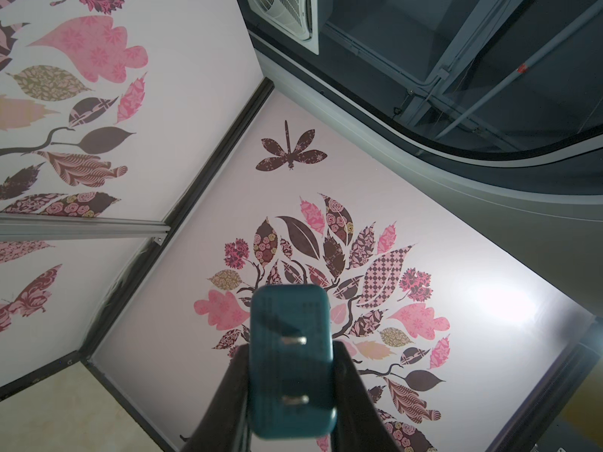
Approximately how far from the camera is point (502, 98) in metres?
2.52

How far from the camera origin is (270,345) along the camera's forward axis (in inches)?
3.09

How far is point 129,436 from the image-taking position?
2.106 ft

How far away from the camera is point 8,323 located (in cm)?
50.6

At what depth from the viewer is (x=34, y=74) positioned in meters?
0.29

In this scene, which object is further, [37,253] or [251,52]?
[251,52]

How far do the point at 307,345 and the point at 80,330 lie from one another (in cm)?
94.3

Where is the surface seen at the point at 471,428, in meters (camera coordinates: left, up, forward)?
(-0.426, -0.477, 0.684)

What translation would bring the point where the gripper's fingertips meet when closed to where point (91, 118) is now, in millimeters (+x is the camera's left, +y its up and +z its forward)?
(338, 211, 290)

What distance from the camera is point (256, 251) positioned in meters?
0.74

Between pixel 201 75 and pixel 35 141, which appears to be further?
pixel 201 75

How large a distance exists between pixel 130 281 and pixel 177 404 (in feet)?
1.21

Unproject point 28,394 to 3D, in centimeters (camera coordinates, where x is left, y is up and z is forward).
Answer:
(63.3, -36.4, 56.5)

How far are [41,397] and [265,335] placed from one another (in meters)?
0.86

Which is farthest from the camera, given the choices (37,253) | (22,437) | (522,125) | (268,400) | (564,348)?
(522,125)

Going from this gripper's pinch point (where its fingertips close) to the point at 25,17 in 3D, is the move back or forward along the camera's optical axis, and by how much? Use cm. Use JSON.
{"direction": "forward", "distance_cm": 16.3}

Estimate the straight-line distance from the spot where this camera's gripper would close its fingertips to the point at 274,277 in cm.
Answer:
65.2

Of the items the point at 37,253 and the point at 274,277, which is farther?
the point at 274,277

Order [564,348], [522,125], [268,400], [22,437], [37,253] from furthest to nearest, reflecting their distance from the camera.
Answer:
[522,125], [564,348], [22,437], [37,253], [268,400]

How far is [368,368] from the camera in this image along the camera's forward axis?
2.322ft

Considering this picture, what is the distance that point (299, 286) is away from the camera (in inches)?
3.42

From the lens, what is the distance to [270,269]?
73.9 centimetres

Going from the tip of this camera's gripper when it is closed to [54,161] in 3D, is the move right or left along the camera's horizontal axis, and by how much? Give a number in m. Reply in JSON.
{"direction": "left", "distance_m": 0.393}

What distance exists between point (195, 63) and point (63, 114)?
0.25 metres

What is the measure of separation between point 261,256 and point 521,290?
0.68 m

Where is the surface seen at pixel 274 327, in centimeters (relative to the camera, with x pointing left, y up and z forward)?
(0.9, -2.9, 8.0)

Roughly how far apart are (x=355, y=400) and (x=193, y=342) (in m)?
0.81
